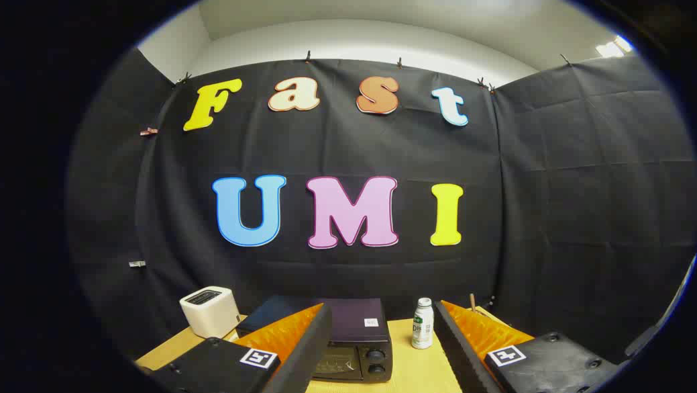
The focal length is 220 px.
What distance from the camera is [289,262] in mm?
846

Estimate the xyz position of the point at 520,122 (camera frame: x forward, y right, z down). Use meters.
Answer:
(0.900, 0.944, -0.519)

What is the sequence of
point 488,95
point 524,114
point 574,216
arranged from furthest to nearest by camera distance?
1. point 488,95
2. point 524,114
3. point 574,216

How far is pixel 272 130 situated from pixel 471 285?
51.16 inches

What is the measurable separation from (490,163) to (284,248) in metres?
1.157

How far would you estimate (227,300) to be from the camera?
0.606 m

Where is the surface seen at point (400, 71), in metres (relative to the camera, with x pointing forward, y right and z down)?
(1.080, 0.266, -0.857)

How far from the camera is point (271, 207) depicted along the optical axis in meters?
0.878

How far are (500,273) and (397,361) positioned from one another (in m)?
0.855

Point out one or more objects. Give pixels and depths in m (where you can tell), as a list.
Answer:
- black toaster oven (353, 346): 0.327 m
- small white bottle (423, 324): 0.475 m
- white pop-up toaster (208, 310)

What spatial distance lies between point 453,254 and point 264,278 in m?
0.860

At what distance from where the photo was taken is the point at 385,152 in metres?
0.972

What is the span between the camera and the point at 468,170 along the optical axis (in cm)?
100.2

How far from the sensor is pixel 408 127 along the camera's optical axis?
1010 millimetres

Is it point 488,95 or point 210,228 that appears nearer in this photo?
point 210,228

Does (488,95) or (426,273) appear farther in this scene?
(488,95)

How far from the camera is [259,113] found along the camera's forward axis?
37.43 inches

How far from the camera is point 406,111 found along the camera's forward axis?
3.376 feet
